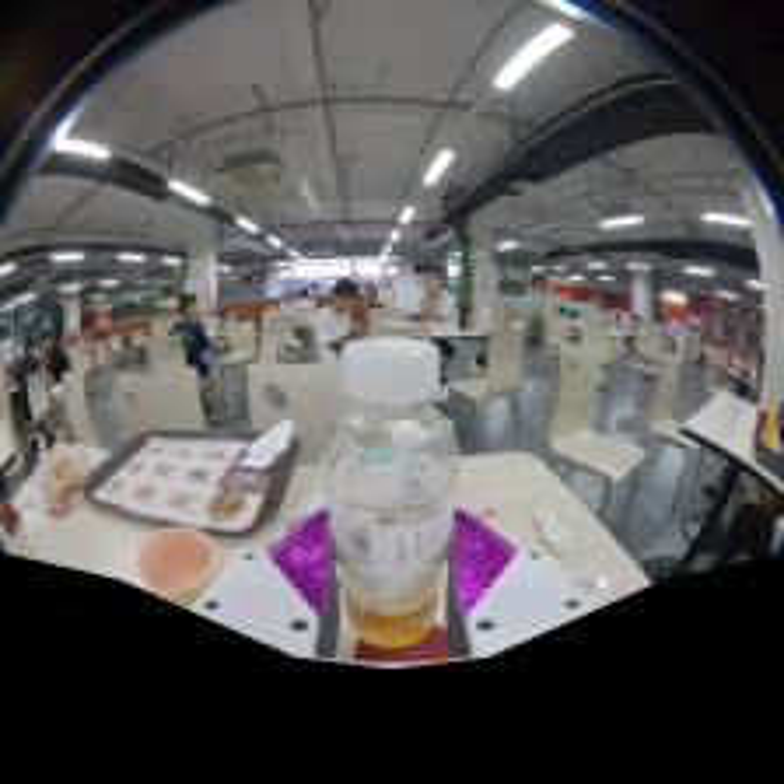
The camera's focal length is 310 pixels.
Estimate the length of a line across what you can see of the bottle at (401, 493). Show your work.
Physical size ≈ 4.5 cm
Endpoints: (327, 493), (453, 493)
Size in the image = 453 - 327 = 126 px
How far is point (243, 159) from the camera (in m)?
2.89
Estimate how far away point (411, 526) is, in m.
0.10
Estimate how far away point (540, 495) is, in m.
0.41
